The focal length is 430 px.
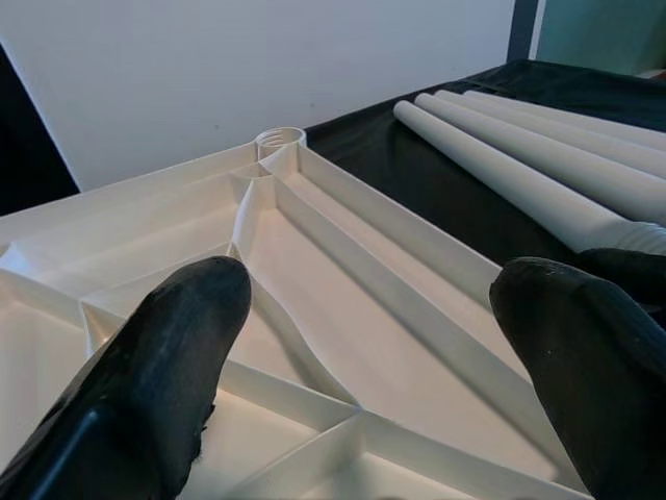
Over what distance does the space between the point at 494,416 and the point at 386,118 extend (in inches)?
18.08

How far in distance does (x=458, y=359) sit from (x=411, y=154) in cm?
29.8

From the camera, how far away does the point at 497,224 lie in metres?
0.341

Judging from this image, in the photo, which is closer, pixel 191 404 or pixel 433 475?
pixel 191 404

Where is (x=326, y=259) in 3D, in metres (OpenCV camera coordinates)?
(-0.009, 0.008, 0.317)

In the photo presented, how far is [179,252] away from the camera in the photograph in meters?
0.340

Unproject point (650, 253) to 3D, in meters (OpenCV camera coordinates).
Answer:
(0.187, 0.002, 0.253)

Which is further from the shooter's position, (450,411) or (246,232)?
(246,232)

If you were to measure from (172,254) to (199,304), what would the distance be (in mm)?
284

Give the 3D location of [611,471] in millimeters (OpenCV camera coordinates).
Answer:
(43, 35, 67)

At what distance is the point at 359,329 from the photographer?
0.835ft

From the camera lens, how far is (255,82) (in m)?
0.588

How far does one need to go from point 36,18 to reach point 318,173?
34.6 cm

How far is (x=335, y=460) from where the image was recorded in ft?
0.619

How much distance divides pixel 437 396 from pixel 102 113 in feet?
1.666

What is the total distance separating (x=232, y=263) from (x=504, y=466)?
0.148m

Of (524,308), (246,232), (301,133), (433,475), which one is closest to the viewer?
(524,308)

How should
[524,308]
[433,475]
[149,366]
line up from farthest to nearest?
[433,475] → [524,308] → [149,366]

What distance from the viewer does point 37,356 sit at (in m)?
0.257

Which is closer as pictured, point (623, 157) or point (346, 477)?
point (346, 477)

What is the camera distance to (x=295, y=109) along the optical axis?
637 mm

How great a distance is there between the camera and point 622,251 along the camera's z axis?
10.52 inches

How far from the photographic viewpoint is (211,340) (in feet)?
0.265
